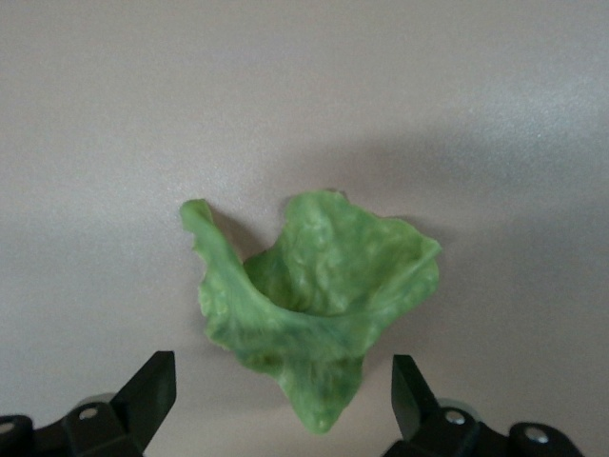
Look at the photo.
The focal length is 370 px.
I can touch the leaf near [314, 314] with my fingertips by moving 1.3 centimeters right, 2.5 centimeters up and 0.4 centimeters forward.
